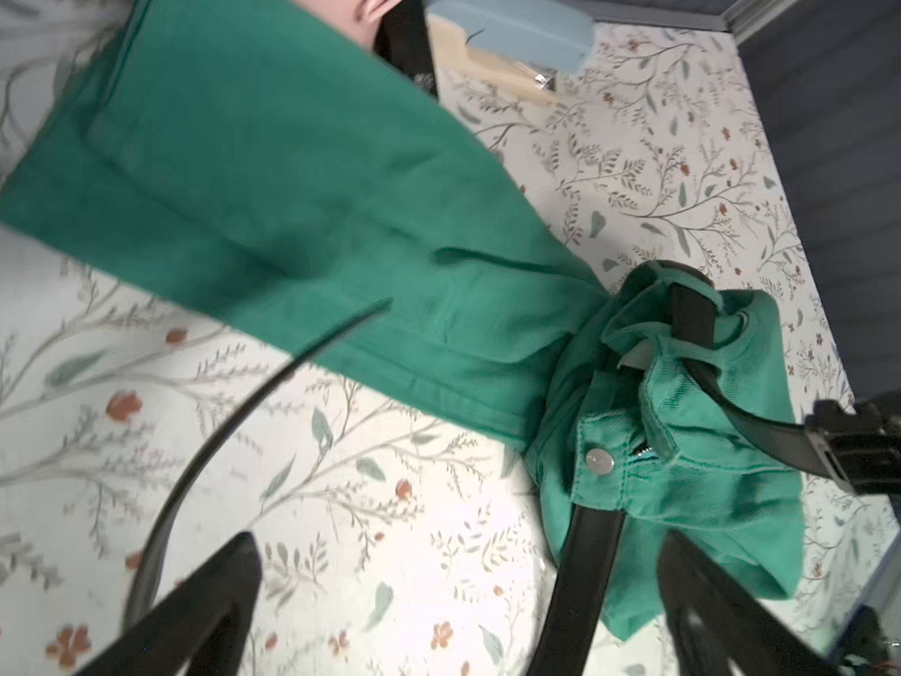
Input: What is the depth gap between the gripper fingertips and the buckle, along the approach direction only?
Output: 2.0 inches.
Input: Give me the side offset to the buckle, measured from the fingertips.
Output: Right: 6.1 inches.
